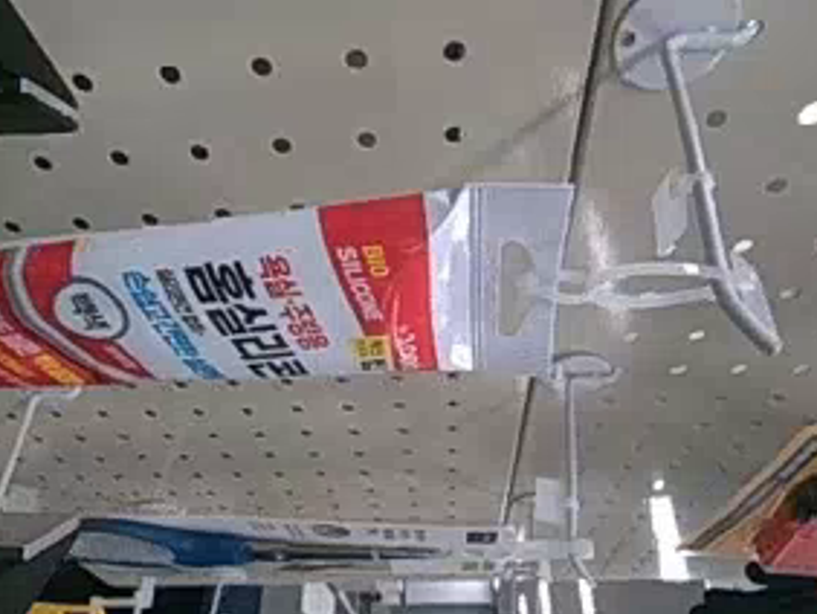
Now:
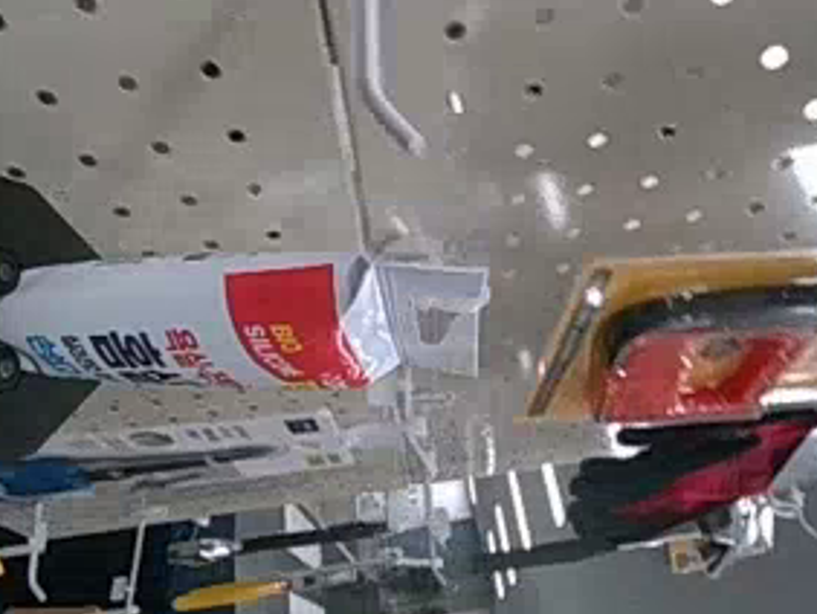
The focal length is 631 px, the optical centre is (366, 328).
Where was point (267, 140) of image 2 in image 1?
hidden
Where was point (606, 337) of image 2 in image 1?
[806, 491]
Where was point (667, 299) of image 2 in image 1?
out of view
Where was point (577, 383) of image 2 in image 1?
[753, 526]
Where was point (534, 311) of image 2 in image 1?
[676, 434]
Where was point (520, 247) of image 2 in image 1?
[682, 376]
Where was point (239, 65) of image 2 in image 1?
hidden
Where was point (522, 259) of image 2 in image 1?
[682, 387]
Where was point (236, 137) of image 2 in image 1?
hidden
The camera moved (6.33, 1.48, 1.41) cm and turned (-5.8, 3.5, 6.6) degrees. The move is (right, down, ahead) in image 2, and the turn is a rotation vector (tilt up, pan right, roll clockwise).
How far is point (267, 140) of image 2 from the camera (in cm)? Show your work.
Same point in image 1: hidden, so can't triangulate
Depth ≈ 23.8 cm
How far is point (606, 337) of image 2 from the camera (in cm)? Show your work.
Same point in image 1: (806, 491)
Lens distortion: small
Without the rotation = (806, 491) rotated by (5.8, -3.5, -6.6) degrees = (756, 373)
Disparity in x = 756 − 606 = 150 px
Pixels from centre = 756 − 366 = 390 px
Depth = (focal length × move right − pixels from centre × move ahead) / disparity = (631 × 6.33 − 390 × 1.41) / 150 = (3994.23 − 549.9) / 150 = 3444.33 / 150 = 23.0 cm
